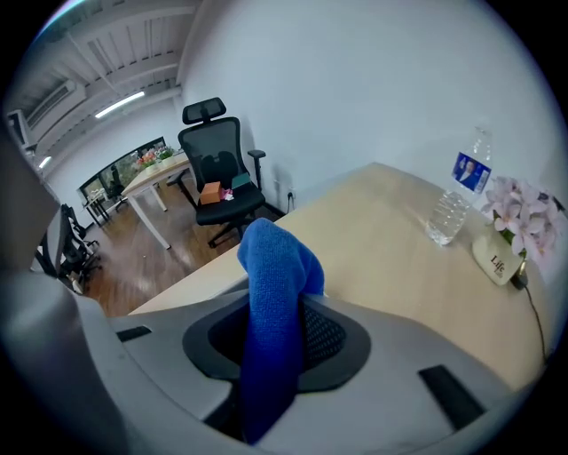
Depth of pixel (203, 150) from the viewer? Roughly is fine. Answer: Approximately 939 millimeters.
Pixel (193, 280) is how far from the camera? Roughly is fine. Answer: 165 millimeters or so.
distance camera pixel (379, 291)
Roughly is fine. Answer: I'd estimate 132 millimeters.
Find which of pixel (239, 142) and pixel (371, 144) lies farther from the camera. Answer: Pixel (239, 142), by depth.
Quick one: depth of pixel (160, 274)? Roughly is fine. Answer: Roughly 991 millimeters from the viewpoint.
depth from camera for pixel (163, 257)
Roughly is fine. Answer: About 1140 millimeters.
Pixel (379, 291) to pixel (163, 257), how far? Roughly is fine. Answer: About 1715 millimeters, straight-line.
